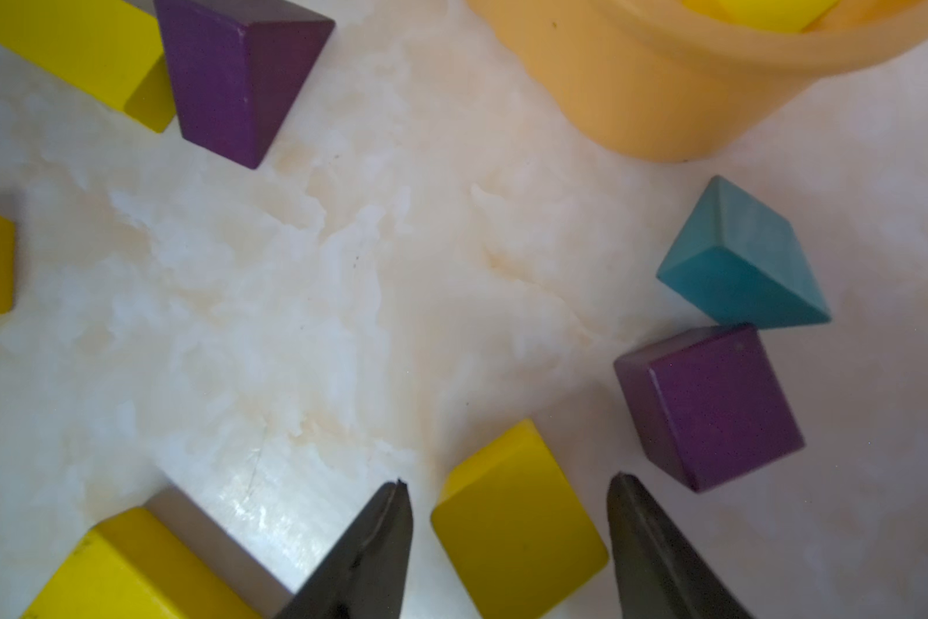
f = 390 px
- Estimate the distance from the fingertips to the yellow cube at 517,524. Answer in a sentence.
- From the end effector fingertips to the yellow cube at 517,524 it is 0.7 centimeters.
